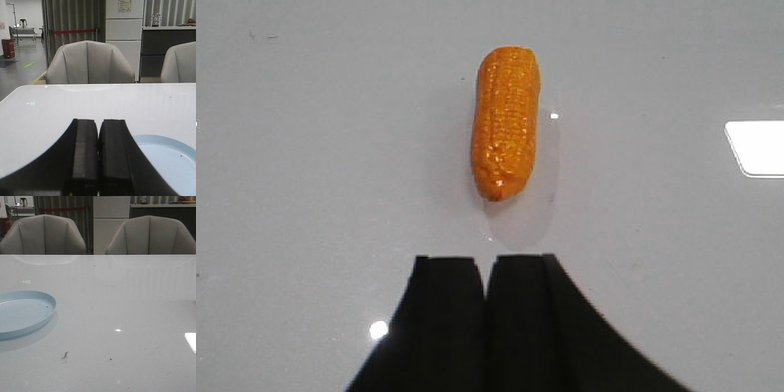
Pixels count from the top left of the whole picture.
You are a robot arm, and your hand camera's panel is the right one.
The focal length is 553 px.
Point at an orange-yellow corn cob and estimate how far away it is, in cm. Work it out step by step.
Location: (505, 123)
Opposite edges: (473, 122), (537, 126)
Apparent size = sqrt((537 - 473)^2 + (126 - 122)^2) = 64 px
Real size ≈ 3.9 cm
Depth = focal length * real size / apparent size = 553 * 3.9 / 64 = 33.7 cm
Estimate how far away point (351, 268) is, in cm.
29.9
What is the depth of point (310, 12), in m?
0.55
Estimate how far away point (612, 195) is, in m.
0.33
